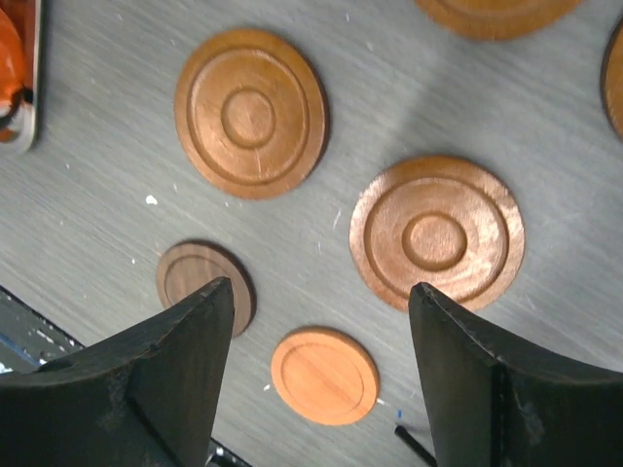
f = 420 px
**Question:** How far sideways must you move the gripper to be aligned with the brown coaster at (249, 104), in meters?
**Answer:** My estimate is 0.049 m left.

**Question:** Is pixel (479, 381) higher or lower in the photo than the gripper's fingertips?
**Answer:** Pixel (479, 381) is lower in the photo.

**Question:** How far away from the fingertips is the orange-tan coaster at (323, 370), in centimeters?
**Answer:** My estimate: 20.3 cm.

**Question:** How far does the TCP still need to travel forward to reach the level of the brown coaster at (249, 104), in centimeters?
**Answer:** Something like 16.4 cm.

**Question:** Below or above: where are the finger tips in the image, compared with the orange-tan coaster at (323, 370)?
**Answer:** In the image, the finger tips are above the orange-tan coaster at (323, 370).

